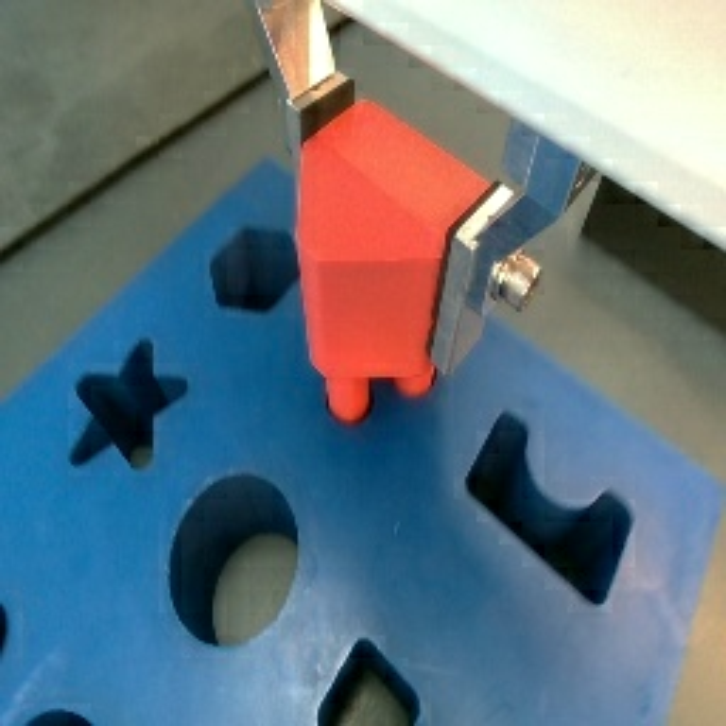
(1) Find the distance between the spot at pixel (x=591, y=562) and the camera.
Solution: It's about 6.8 in away.
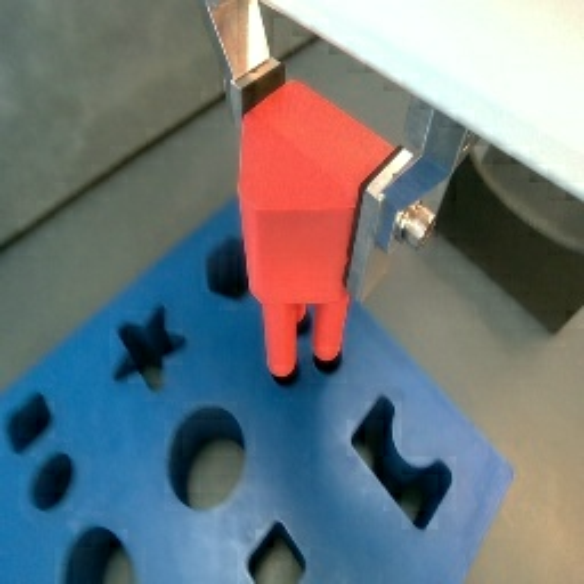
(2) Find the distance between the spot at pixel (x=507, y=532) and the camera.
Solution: It's about 8.8 in away.
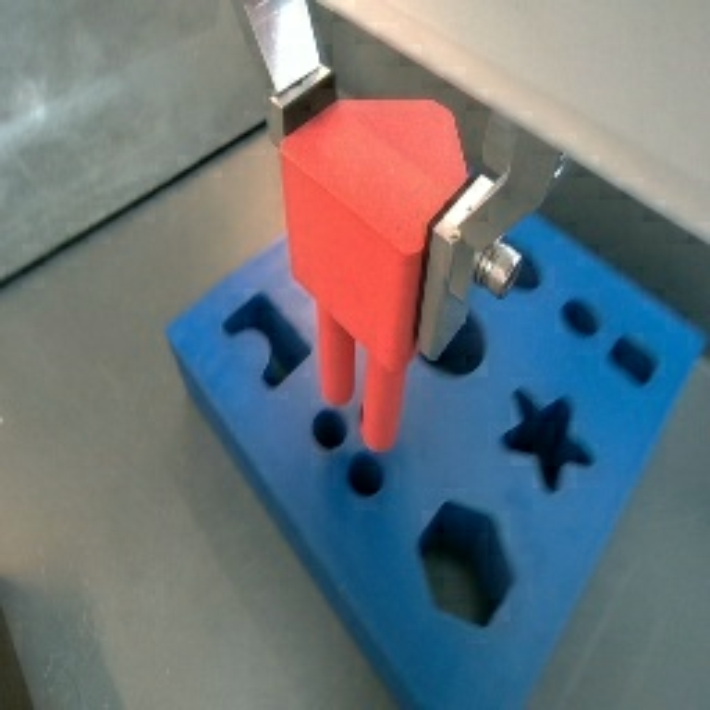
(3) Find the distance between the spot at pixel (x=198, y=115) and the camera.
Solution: It's about 16.2 in away.
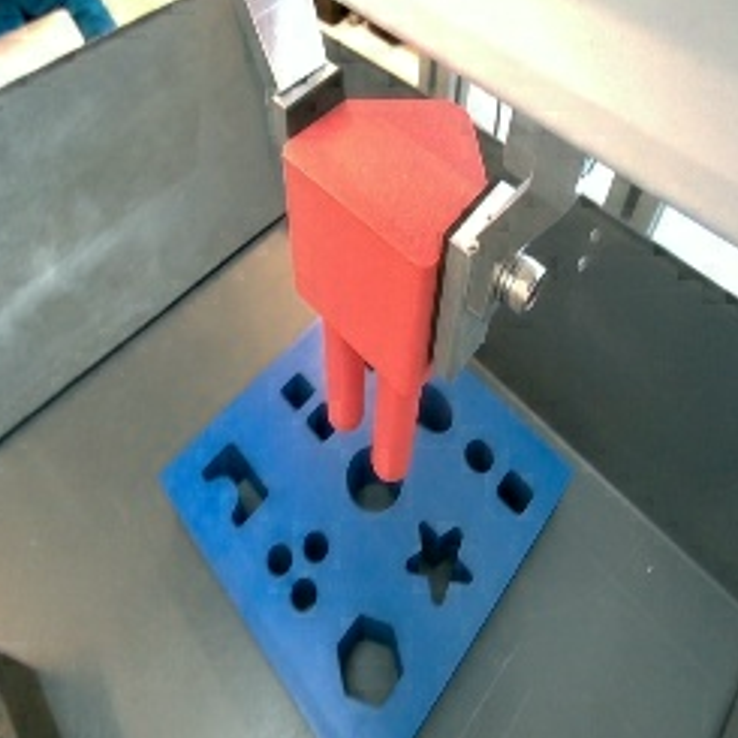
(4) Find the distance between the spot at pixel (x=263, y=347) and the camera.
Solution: It's about 19.0 in away.
